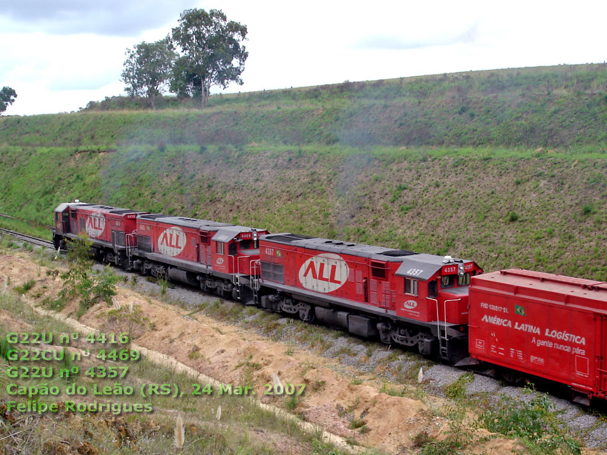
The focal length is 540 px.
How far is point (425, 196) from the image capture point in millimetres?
31719

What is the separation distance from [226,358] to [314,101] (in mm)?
45906

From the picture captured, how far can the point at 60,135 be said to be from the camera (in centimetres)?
7319

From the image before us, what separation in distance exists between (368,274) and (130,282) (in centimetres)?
1534

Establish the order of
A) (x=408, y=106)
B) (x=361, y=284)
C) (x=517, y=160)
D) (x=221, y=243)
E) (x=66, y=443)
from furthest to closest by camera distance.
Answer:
(x=408, y=106)
(x=517, y=160)
(x=221, y=243)
(x=361, y=284)
(x=66, y=443)

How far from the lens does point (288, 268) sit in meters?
21.2

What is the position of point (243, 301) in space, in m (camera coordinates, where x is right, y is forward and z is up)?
(-2.64, 23.62, -3.24)

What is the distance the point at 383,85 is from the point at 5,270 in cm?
4120

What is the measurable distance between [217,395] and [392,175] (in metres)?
25.4

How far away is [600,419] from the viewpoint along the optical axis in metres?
12.0

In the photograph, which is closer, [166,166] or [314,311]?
[314,311]

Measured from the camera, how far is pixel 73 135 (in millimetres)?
71250

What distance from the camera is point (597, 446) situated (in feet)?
36.3

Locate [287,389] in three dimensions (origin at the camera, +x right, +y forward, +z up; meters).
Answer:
(-0.38, 12.70, -3.83)

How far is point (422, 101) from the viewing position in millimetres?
45844

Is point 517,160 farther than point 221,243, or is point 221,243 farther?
point 517,160

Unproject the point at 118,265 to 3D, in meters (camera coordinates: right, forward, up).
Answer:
(-10.80, 31.38, -2.20)

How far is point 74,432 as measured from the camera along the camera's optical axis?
7.34m

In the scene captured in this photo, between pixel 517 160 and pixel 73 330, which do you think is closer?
pixel 73 330

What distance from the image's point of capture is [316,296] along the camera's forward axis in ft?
65.1

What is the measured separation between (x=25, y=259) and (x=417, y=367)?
2583 cm

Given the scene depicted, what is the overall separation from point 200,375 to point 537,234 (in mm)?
17923

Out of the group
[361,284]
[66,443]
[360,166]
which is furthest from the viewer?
[360,166]
